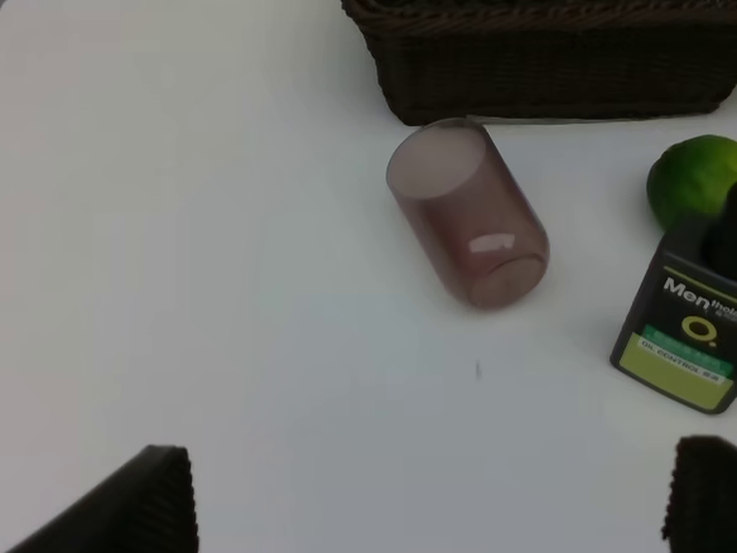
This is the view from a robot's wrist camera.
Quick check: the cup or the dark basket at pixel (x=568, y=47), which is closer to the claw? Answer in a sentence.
The cup is nearer.
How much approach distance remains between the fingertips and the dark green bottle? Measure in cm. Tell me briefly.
Still 21 centimeters.
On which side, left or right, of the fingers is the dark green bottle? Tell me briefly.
Right, I think.
